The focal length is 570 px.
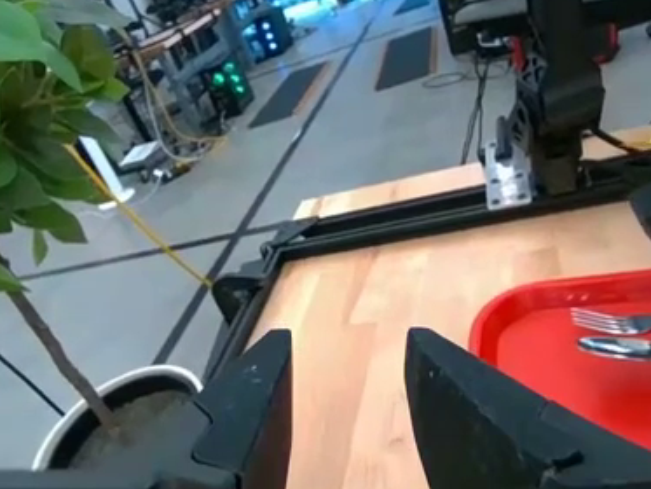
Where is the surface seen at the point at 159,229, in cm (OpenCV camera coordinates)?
(-101.9, -8.9, 342.1)

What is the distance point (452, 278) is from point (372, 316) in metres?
0.099

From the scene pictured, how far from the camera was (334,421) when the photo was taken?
51.4 centimetres

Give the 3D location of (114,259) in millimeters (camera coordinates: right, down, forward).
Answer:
(-1255, 89, 3285)

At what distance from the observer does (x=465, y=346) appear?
53.9 centimetres

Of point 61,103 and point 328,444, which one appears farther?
point 328,444

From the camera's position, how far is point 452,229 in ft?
2.331

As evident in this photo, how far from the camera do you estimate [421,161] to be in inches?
116.64

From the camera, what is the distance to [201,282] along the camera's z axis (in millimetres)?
2549

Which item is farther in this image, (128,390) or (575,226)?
(575,226)

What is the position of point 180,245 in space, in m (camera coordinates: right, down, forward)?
(-0.814, 0.007, 3.128)

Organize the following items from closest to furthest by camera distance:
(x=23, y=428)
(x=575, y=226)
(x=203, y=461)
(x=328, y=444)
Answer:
(x=203, y=461) < (x=328, y=444) < (x=575, y=226) < (x=23, y=428)

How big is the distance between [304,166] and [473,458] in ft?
11.204

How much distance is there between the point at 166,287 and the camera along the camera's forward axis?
275.6 cm

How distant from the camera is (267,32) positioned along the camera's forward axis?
610.9 centimetres

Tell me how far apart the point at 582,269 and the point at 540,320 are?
0.273 feet

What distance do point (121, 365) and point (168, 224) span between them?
1.319 metres

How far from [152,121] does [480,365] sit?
4804 millimetres

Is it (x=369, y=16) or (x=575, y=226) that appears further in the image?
(x=369, y=16)

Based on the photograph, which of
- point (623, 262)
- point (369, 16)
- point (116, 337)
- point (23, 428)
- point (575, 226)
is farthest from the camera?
point (369, 16)

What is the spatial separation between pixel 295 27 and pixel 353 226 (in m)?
5.948

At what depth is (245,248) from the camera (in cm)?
282.7

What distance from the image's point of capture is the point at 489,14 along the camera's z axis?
999mm
